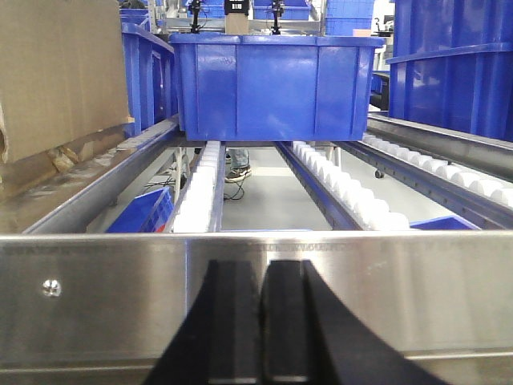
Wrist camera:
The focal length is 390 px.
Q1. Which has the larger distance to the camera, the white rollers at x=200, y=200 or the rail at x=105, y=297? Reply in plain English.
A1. For the white rollers at x=200, y=200 versus the rail at x=105, y=297, the deeper object is the white rollers.

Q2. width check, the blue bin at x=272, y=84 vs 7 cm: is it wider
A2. Yes

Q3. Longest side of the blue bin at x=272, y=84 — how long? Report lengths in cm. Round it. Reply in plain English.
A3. The span of the blue bin at x=272, y=84 along its longest direction is 34 cm.

